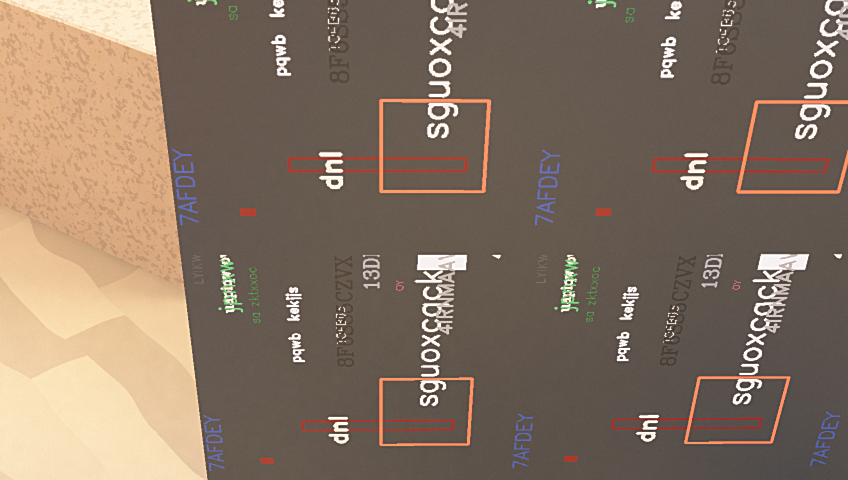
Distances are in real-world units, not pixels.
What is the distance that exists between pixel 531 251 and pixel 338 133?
0.139ft

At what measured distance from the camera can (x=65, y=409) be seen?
369 mm

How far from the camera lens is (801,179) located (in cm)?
21.7

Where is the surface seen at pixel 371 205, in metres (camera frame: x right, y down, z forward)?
(-0.009, -0.006, 0.218)

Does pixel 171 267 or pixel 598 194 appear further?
pixel 171 267

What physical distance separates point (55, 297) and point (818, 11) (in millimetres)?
286

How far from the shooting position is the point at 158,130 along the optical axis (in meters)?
0.379

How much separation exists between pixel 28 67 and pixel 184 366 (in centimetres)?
10.9

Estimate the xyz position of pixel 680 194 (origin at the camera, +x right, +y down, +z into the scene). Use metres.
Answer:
(0.045, -0.008, 0.219)

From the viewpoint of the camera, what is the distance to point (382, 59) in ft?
0.659

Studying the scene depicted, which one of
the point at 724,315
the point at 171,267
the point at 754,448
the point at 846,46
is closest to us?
the point at 846,46

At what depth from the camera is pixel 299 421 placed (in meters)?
0.249

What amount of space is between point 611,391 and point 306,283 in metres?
0.065

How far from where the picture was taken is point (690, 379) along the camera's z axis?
0.245 m

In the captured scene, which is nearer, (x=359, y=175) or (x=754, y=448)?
(x=359, y=175)

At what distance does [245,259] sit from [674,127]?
0.079m

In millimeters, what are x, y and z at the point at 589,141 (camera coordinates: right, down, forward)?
(28, -17, 211)

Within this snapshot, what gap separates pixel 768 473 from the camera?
262 millimetres

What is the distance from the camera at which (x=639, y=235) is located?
22.4cm

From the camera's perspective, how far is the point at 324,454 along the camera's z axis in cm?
25.5

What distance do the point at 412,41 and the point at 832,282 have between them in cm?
9.3

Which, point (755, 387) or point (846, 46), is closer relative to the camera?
point (846, 46)

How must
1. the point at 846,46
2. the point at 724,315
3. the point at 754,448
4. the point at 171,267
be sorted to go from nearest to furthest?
the point at 846,46, the point at 724,315, the point at 754,448, the point at 171,267
